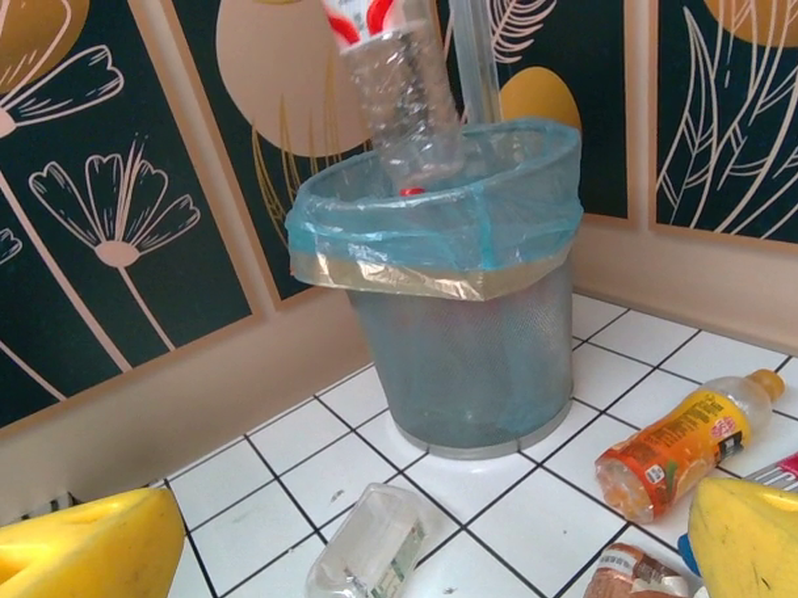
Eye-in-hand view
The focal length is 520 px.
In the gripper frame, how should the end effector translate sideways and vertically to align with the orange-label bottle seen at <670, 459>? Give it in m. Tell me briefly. Move the gripper 0.20 metres right and 0.21 metres down.
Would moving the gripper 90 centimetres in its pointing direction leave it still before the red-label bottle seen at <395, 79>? no
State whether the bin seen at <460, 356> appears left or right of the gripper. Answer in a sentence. To reach the bin seen at <460, 356>, the hand has to go right.
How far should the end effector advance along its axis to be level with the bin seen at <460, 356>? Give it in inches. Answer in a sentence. In the pointing direction, the distance still to close between the jaws and the bin seen at <460, 356> is 12 inches.
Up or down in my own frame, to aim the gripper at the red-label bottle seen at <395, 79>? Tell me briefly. It's up.
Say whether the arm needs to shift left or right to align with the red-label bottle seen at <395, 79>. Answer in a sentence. Relative to the end effector, the red-label bottle seen at <395, 79> falls on the left.
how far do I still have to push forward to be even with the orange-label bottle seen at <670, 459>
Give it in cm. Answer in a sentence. The gripper's remaining advance to be level with the orange-label bottle seen at <670, 459> is 25 centimetres.
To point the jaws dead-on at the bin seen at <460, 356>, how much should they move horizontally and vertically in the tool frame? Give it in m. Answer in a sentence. It's 0.03 metres right and 0.15 metres down in the gripper's frame.
